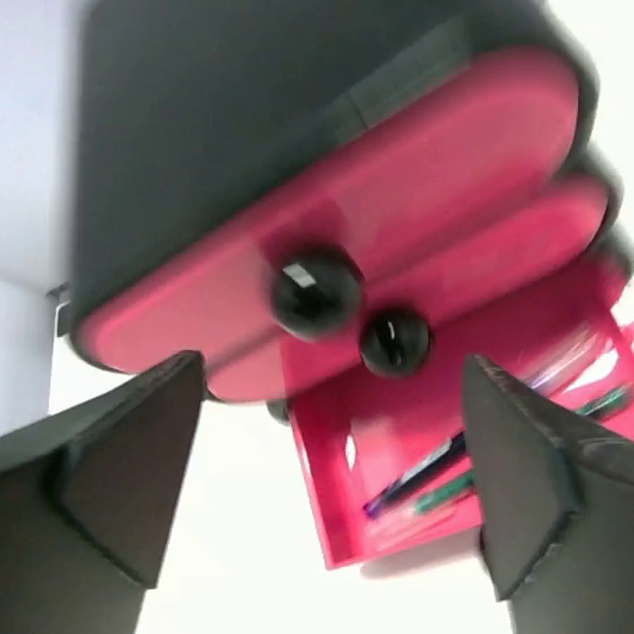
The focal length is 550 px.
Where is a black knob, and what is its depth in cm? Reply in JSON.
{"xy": [318, 287], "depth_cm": 16.6}
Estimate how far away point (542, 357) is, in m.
0.27
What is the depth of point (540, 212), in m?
0.18
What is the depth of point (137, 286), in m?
0.17
